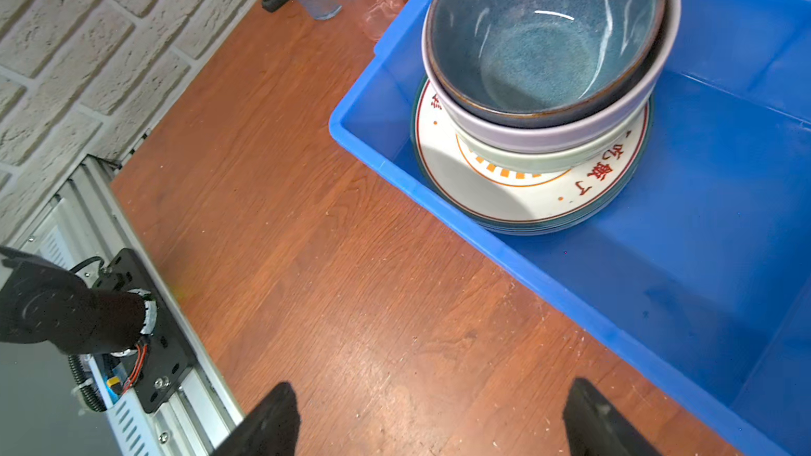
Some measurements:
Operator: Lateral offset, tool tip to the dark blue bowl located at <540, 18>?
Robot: Right 87 millimeters.
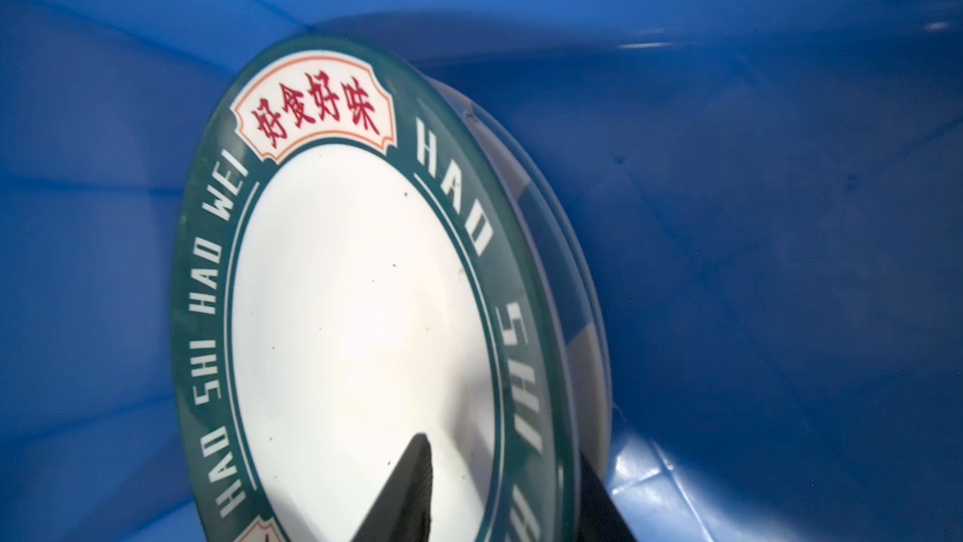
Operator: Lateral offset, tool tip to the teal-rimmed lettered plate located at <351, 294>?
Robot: Left 48 millimeters.
